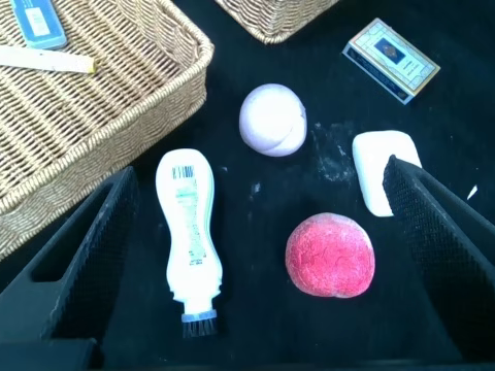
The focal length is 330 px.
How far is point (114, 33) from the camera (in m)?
0.348
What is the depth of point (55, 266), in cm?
7.8
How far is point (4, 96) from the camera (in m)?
0.304
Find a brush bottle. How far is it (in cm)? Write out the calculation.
Position in the image: (190, 232)
Endpoints: (181, 148), (197, 321)
Size in pixels = sqrt((197 - 181)^2 + (321 - 148)^2) = 174 px
Physical size ≈ 13.7 cm
Distance from the camera = focal length * physical size / size in pixels = 330 * 13.7 / 174 = 26.0 cm
